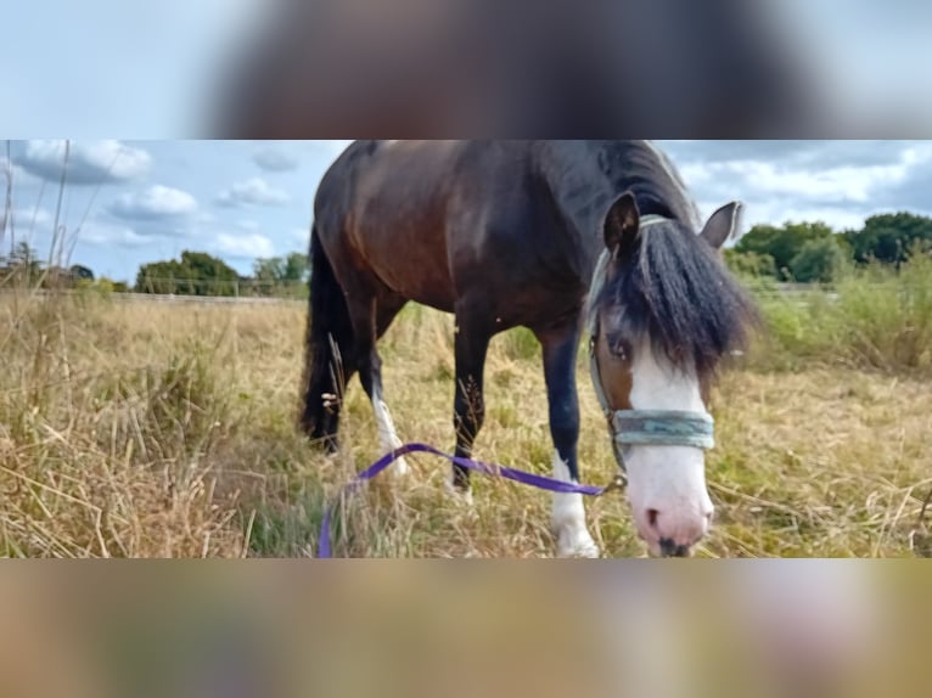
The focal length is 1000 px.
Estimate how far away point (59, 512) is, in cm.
219.0
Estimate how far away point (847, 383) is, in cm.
213.2
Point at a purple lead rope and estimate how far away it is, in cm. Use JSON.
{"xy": [459, 461], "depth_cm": 217.2}
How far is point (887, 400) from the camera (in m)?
2.107
